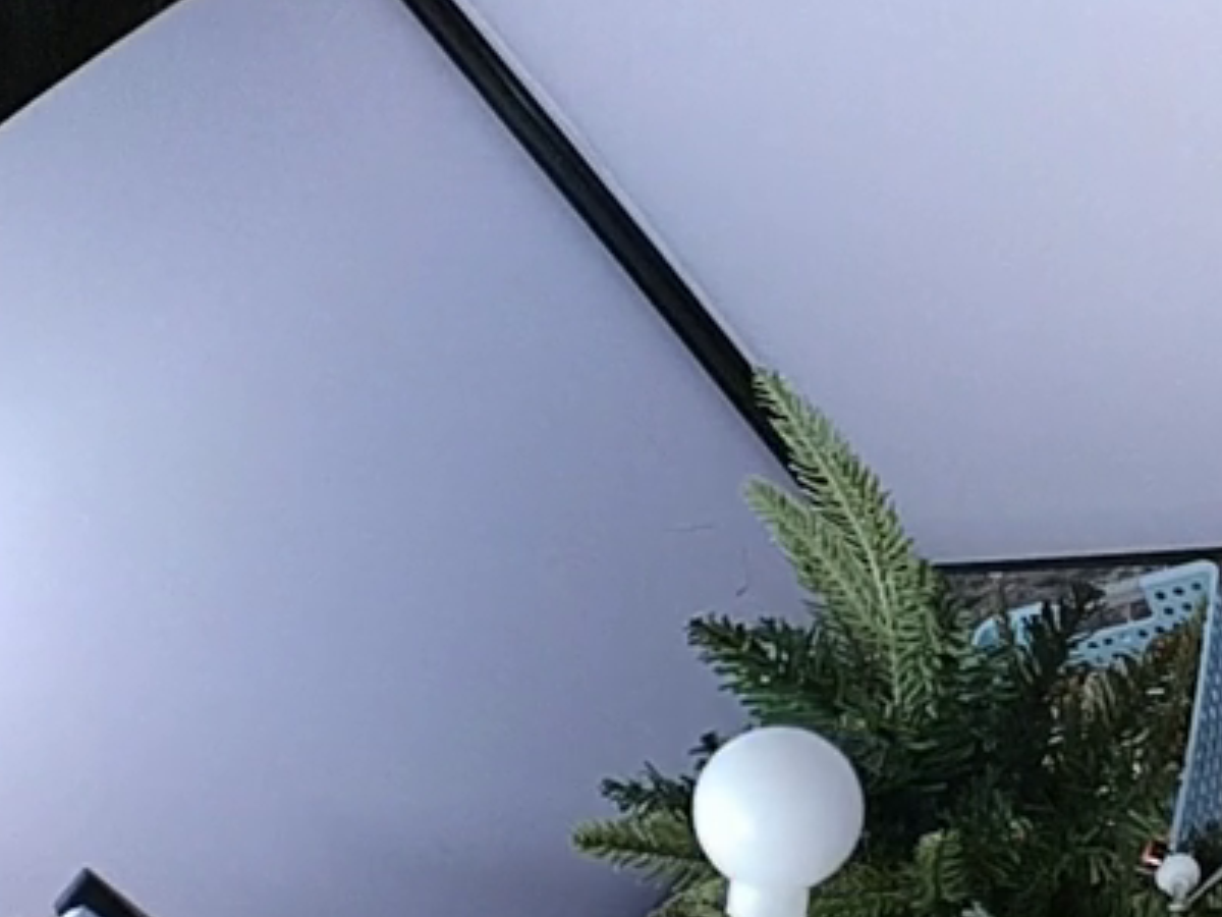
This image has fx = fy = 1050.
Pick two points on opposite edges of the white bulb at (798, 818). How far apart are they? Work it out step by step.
Real size ≈ 1.6 cm
Opposite edges: (711, 855), (860, 793)
Size in pixels = sqrt((860 - 711)^2 + (855 - 793)^2) = 161 px
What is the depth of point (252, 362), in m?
0.831
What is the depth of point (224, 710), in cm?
79.2
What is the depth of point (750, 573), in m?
1.108
